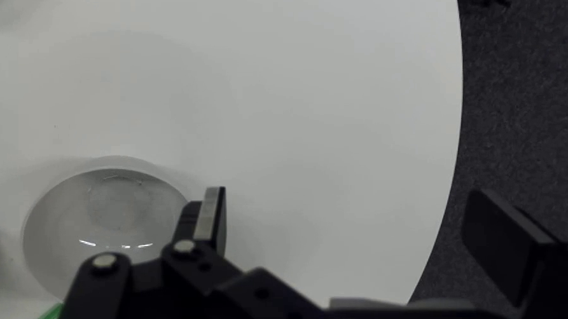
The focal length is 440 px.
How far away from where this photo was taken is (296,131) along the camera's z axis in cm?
47.4

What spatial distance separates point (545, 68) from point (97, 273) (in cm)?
168.6

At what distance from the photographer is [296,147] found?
481mm

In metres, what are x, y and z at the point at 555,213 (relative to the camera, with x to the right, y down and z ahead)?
(1.068, 0.215, 1.794)

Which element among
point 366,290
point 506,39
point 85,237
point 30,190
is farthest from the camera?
point 506,39

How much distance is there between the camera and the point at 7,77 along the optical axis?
366 mm

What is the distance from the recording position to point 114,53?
15.19 inches

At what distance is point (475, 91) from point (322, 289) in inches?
43.48

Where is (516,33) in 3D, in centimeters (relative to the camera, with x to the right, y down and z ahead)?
(71.9, -39.2, 140.0)

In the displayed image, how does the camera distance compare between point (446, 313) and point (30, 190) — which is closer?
point (446, 313)

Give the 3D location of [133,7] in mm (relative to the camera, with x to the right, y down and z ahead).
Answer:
(-133, -134, 377)

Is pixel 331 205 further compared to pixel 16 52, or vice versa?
pixel 331 205

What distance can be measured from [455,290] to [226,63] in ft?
5.516

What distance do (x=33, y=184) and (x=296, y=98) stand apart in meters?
0.275

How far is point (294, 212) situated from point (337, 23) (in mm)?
216

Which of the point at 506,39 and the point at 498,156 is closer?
the point at 506,39

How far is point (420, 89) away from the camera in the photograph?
0.502 meters

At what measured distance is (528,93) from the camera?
1.508 m

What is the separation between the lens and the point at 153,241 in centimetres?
46.2

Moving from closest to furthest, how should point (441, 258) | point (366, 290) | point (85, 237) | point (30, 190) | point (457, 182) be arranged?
point (30, 190)
point (85, 237)
point (366, 290)
point (457, 182)
point (441, 258)

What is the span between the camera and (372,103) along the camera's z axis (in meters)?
0.489

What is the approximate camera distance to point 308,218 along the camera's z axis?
524 millimetres

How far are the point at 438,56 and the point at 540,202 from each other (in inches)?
59.57
